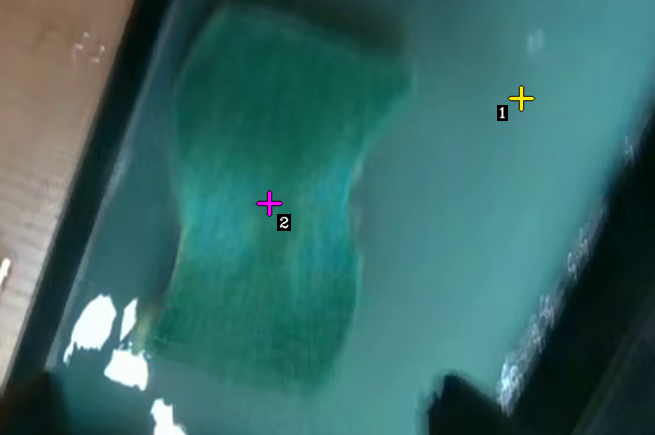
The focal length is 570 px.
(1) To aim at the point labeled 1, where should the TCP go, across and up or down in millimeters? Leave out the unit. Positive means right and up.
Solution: 98, 18
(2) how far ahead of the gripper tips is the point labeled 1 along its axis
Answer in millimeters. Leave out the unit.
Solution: 125
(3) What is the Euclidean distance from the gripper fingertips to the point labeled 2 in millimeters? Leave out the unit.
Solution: 94
